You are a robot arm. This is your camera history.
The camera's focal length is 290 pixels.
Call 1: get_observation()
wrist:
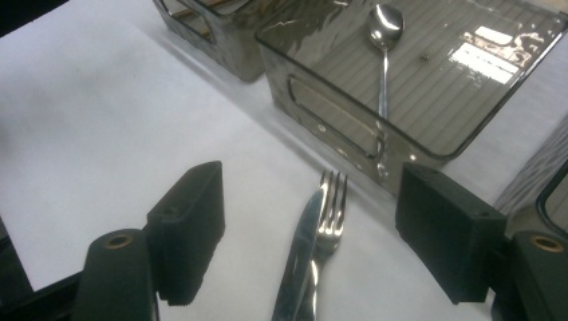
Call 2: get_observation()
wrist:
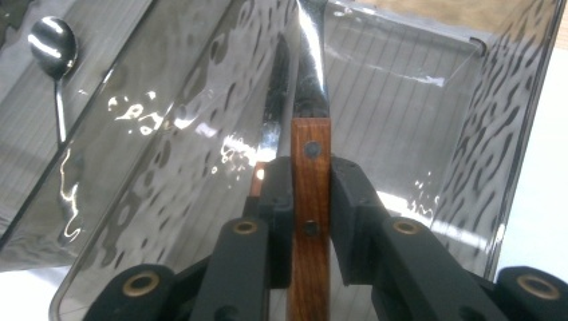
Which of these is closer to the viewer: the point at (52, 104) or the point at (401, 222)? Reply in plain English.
I'd say the point at (401, 222).

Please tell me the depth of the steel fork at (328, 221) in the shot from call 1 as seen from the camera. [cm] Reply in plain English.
It's 21.2 cm away.

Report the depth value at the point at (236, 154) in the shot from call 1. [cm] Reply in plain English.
Roughly 25.1 cm.

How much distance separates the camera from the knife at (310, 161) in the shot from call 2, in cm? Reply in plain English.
Roughly 8.4 cm from the viewpoint.

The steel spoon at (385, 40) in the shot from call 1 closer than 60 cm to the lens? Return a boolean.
true

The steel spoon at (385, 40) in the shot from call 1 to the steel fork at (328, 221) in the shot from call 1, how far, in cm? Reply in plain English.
Looks like 18.0 cm.

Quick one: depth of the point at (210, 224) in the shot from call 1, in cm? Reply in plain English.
Estimated at 8.4 cm.

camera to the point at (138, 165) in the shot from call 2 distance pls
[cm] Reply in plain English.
Approximately 13.1 cm.

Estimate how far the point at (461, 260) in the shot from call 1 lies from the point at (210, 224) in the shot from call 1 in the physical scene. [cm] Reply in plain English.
Close to 6.6 cm.

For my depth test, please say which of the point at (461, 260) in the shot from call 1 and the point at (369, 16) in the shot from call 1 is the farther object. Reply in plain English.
My answer is the point at (369, 16) in the shot from call 1.

